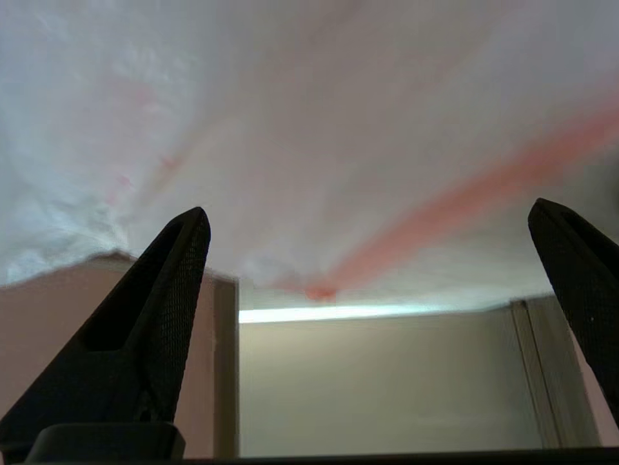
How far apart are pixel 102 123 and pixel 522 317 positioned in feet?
2.722

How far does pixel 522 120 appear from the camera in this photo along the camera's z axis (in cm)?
28.4

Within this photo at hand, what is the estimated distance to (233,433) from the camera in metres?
0.380

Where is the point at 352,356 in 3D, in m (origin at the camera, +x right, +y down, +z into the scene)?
(0.082, 0.235, 0.787)

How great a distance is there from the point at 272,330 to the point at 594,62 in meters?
0.670

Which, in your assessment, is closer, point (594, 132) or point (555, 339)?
point (594, 132)

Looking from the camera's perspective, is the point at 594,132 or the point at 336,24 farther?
the point at 594,132

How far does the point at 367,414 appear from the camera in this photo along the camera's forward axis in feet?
2.496

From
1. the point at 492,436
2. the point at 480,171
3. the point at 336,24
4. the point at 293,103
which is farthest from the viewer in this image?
the point at 492,436

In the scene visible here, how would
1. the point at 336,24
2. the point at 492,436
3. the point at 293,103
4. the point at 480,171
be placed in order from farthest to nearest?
the point at 492,436 → the point at 480,171 → the point at 293,103 → the point at 336,24

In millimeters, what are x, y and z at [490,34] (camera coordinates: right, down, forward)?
(95, -104, 213)

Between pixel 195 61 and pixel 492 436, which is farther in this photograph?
pixel 492 436

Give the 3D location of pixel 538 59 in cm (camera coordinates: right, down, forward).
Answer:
(13.1, -9.9, 23.1)

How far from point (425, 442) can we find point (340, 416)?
166mm

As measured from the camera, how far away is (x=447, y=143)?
11.97 inches

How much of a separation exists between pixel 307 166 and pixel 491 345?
68.4cm

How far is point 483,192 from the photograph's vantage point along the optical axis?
0.379 m

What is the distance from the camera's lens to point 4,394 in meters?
0.300

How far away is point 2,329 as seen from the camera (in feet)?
1.027

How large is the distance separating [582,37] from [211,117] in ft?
0.709

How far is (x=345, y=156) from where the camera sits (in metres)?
0.314

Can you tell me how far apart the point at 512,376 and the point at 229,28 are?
33.14 inches

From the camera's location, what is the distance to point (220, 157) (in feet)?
0.988
